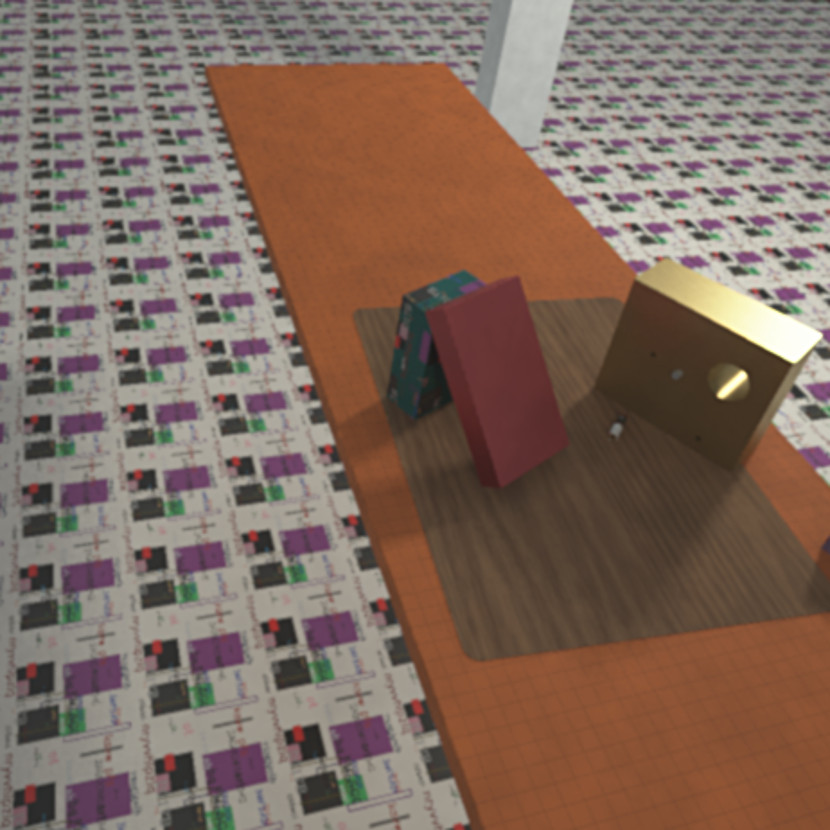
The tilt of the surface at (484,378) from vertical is 38°.
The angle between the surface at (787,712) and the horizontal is 0°.
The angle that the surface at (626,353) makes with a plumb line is 0°.
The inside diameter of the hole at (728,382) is 4.6 centimetres.
